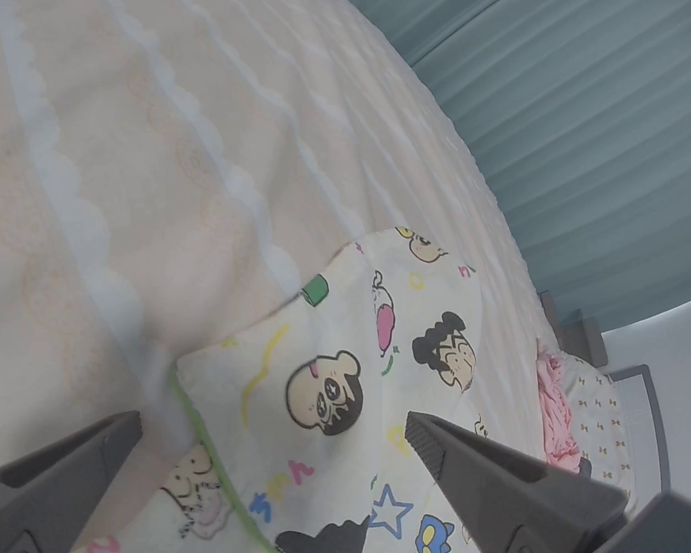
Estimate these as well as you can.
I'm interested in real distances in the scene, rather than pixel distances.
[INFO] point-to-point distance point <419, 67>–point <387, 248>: 1.236 m
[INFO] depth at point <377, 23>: 0.966 m
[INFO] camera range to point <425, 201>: 0.339 m
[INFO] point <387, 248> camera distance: 0.209 m
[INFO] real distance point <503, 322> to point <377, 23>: 1.230 m
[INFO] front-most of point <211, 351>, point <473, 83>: Point <211, 351>
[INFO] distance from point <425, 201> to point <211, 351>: 0.308 m
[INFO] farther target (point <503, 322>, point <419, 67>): Point <419, 67>
